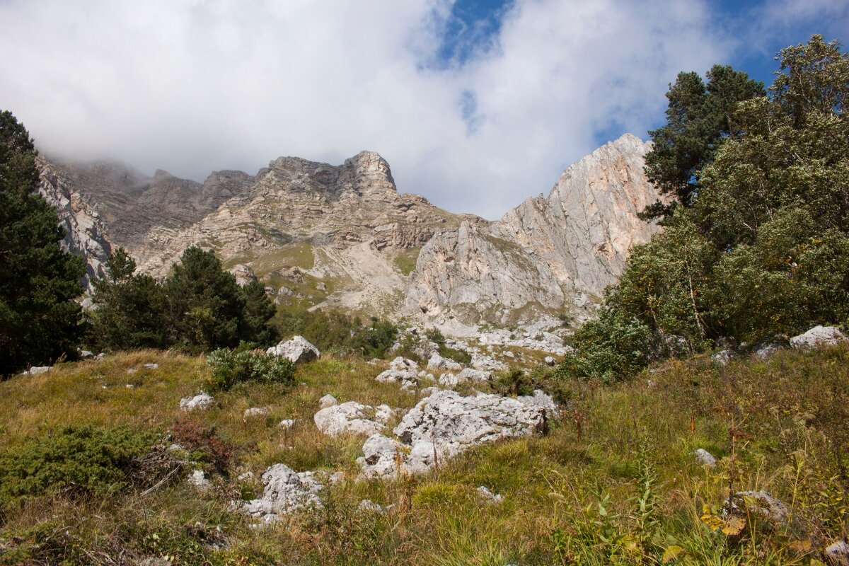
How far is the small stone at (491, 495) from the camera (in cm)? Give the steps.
Edges: (477, 488), (502, 501)
Physical size ~ 37.1 cm
Size in pixels = sqrt((502 - 477)**2 + (501 - 488)**2) = 28 px
Focal length ~ 390 px
Depth = focal length * physical size / size in pixels = 390 * 37.1 / 28 = 516.8 cm
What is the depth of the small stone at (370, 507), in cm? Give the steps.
Edges: (358, 504), (385, 509)
Physical size ~ 33.8 cm
Size in pixels = sqrt((385 - 358)**2 + (509 - 504)**2) = 27 px
Depth = focal length * physical size / size in pixels = 390 * 33.8 / 27 = 488.2 cm
